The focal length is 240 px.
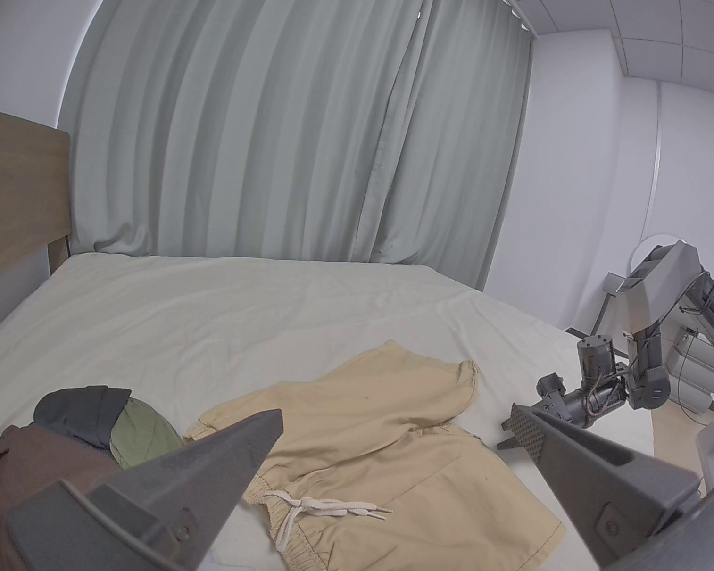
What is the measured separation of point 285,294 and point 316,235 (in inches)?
23.70

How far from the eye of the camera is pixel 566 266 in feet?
4.996

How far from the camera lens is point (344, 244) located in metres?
1.403

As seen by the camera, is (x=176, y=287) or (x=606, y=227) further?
(x=606, y=227)

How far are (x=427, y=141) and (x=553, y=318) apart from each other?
5.579 feet

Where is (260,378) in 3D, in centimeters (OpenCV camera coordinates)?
(-17.0, 15.8, 39.7)

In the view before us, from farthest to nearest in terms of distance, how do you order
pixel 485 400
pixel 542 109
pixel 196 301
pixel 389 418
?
1. pixel 542 109
2. pixel 196 301
3. pixel 485 400
4. pixel 389 418

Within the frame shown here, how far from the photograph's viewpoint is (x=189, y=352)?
414mm

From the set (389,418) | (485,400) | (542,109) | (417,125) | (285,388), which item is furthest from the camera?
(542,109)

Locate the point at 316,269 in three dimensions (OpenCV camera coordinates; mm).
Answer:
(-188, -73, 1125)

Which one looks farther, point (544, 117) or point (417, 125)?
point (544, 117)

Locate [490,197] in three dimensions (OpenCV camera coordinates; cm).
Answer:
(107.9, -73.6, 176.5)

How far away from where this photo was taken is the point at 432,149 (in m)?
1.361

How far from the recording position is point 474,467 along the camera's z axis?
0.777ft

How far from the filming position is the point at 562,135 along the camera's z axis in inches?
55.09

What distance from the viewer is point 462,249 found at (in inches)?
71.93

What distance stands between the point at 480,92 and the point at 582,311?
2.188 metres

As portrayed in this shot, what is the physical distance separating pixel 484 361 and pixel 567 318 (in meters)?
1.793

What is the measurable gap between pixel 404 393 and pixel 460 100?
1791 millimetres

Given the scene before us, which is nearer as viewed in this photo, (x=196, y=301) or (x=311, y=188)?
(x=196, y=301)

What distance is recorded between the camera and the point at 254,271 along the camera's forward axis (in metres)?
0.940

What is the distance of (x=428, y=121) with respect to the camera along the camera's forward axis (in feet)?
4.180

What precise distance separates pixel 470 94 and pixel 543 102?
0.916 m
